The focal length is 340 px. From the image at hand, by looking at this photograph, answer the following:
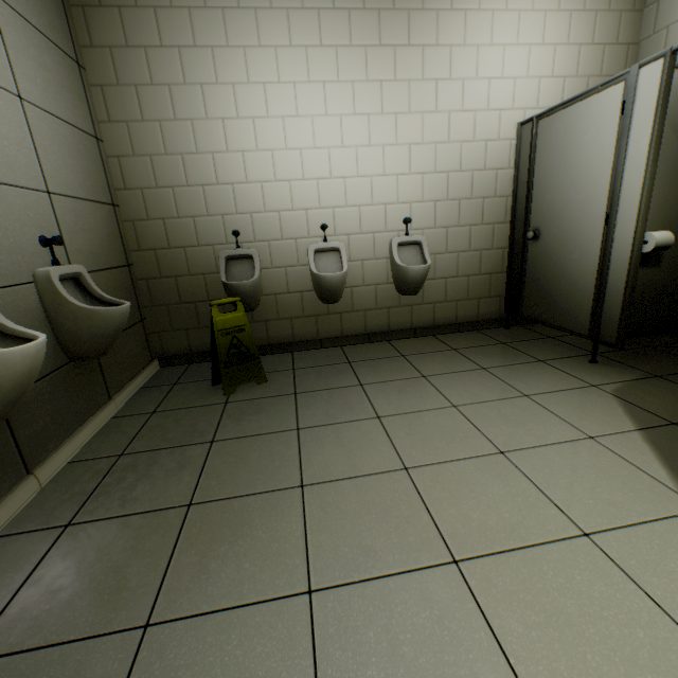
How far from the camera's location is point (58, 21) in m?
2.32

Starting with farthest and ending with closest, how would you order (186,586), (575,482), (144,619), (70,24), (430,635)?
(70,24)
(575,482)
(186,586)
(144,619)
(430,635)

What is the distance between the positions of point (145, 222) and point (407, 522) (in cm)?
307

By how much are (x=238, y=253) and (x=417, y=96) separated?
211 centimetres

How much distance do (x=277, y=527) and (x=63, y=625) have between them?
2.28 ft

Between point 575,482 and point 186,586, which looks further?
point 575,482

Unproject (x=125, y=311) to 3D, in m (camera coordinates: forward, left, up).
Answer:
(2.07, 1.30, 0.17)

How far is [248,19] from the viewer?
2.67m

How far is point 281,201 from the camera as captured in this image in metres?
3.07

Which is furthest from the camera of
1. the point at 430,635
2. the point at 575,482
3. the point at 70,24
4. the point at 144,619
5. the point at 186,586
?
the point at 70,24

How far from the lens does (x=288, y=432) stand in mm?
2018

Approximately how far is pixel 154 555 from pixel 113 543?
205 millimetres

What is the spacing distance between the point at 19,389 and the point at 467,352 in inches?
118

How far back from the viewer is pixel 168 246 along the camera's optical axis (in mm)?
3029

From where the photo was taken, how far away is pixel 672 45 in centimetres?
290

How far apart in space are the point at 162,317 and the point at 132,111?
5.53 feet

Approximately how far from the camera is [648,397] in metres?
2.10

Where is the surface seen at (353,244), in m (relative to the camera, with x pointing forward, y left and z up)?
(3.27, -0.14, 0.91)

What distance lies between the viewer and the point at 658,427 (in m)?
1.80

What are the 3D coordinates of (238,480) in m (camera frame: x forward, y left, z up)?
(1.64, 0.49, -0.69)

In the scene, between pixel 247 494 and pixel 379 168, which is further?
pixel 379 168

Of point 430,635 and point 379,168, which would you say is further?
point 379,168

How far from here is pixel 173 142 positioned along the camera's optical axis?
2.82m
